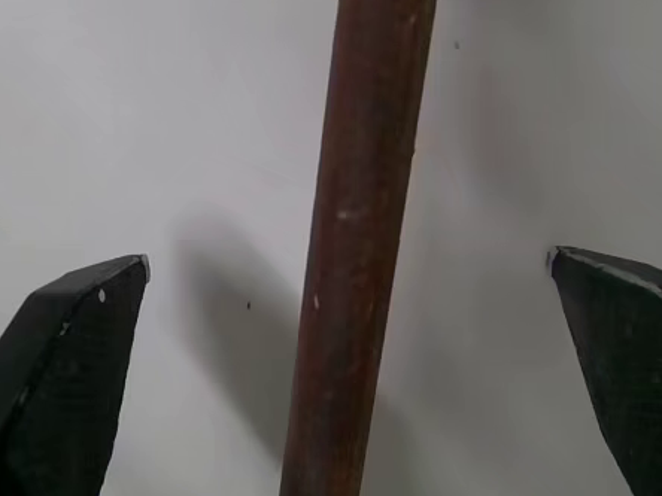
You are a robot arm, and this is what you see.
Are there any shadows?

Yes, there are soft shadows on the surface.

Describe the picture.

A dark reddish-brown rod lies on a pale grey surface between two black gripper fingers.

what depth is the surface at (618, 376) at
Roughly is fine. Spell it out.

Nine centimetres

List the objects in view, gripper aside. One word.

Rod

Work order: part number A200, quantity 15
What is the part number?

Part number A200

